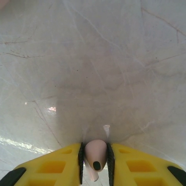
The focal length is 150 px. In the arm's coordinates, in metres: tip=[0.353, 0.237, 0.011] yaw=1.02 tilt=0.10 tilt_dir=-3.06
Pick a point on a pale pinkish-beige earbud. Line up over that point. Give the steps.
Pale pinkish-beige earbud: pixel (95, 154)
Going straight down, the gripper lands at: (95, 151)
Error right in the image ≈ 0.000 m
Error up in the image ≈ 0.005 m
Image right, in the arm's axes = (cos(yaw), sin(yaw)) = (cos(1.02), sin(1.02)) = (0.523, 0.852)
Image up, in the arm's axes = (-sin(yaw), cos(yaw)) = (-0.852, 0.523)
Move = error right · image right + error up · image up = 0.000 · (0.523, 0.852) + 0.005 · (-0.852, 0.523) = (-0.004, 0.003) m
Target = tip + move = (0.353, 0.237) + (-0.004, 0.003) = (0.349, 0.240) m
Distance to move = √((-0.004)² + 0.003²) = 0.005 m
Already lined up (within 0.02 m)? 0.005 < 0.02, so yes
